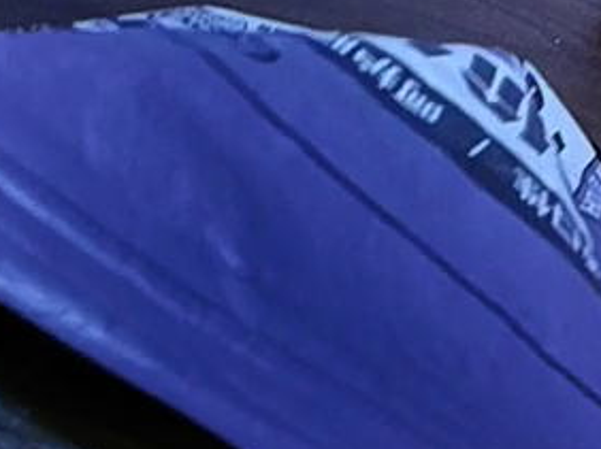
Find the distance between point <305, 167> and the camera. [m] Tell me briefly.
Somewhere near 0.096 m.
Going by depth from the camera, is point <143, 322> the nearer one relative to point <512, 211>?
Yes.
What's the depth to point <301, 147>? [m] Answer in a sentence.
I'd say 0.098 m.
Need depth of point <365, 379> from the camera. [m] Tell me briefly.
Around 0.085 m.
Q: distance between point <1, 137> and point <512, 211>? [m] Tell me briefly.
Just about 0.079 m.
